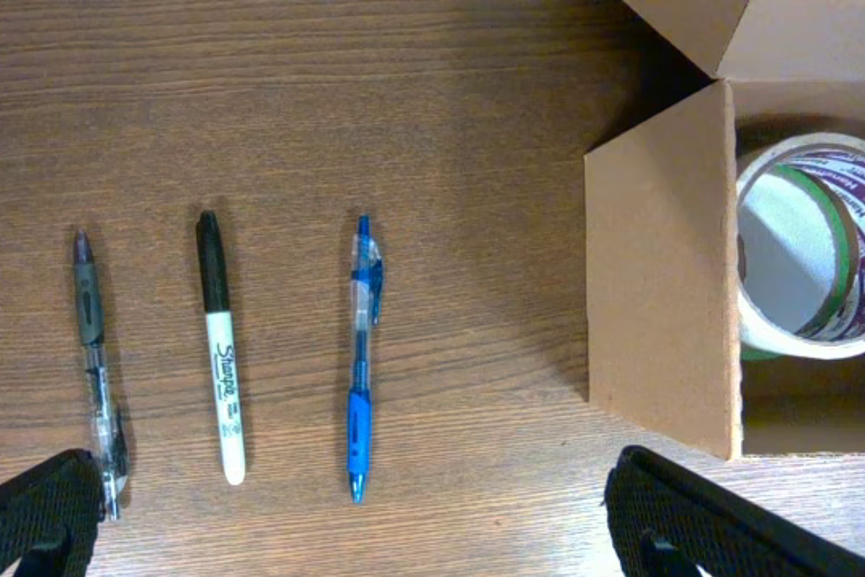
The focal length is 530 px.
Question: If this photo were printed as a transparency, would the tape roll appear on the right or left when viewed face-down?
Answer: Left

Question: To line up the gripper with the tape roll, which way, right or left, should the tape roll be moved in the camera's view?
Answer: Left

